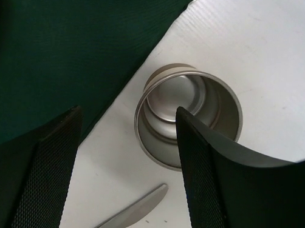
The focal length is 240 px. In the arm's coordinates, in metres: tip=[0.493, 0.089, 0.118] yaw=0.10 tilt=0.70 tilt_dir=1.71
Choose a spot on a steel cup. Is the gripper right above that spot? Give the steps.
Steel cup: at (187, 88)
Where the gripper would land: (135, 84)
Error right in the picture ≈ 0.054 m
Error up in the picture ≈ -0.004 m
Picture right, in the arm's axes = (cos(yaw), sin(yaw)) = (cos(0.10), sin(0.10)) = (0.995, 0.100)
Picture up, in the arm's axes = (-sin(yaw), cos(yaw)) = (-0.100, 0.995)
Move = error right · picture right + error up · picture up = 0.054 · (0.995, 0.100) + (-0.004) · (-0.100, 0.995) = (0.054, 0.001) m
New position = tip + move = (0.493, 0.089) + (0.054, 0.001) = (0.547, 0.090) m
Length of the move = √(0.054² + 0.001²) = 0.054 m
Lined up (within 0.02 m)? 0.054 ≥ 0.02, so no
